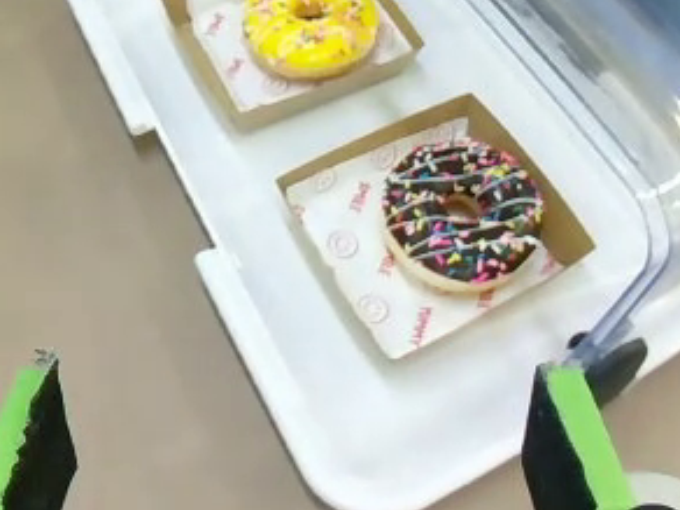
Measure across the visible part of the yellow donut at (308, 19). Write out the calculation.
Physical size: about 8.8 cm
Opposite edges: (245, 24), (376, 24)
Size in the image = 376 - 245 = 131 px
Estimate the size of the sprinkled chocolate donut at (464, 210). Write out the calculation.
Physical size: about 9.1 cm
Opposite edges: (383, 215), (541, 215)
Size in the image = 541 - 383 = 158 px
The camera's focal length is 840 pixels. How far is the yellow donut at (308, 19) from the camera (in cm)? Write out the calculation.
Distance = focal length * physical size / size in the image = 840 * 8.8 / 131 = 56.4 cm
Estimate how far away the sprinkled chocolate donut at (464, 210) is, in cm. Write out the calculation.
Distance = focal length * physical size / size in the image = 840 * 9.1 / 158 = 48.4 cm
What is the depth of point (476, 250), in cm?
44.5
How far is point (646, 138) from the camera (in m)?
0.31
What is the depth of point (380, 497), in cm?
38.6
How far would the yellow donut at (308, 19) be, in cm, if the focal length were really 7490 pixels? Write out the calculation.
Distance = focal length * physical size / size in the image = 7490 * 8.8 / 131 = 503.1 cm
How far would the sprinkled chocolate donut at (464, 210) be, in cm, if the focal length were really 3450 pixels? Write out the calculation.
Distance = focal length * physical size / size in the image = 3450 * 9.1 / 158 = 198.7 cm
